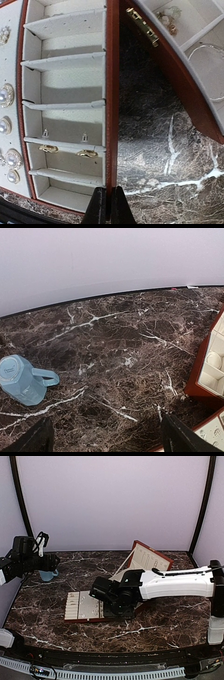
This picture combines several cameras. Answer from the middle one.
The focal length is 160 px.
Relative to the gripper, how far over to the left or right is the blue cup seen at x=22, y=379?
left 5.6 in
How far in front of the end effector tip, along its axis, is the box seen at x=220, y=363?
10.0 in
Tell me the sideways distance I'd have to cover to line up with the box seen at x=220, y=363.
right 13.0 in
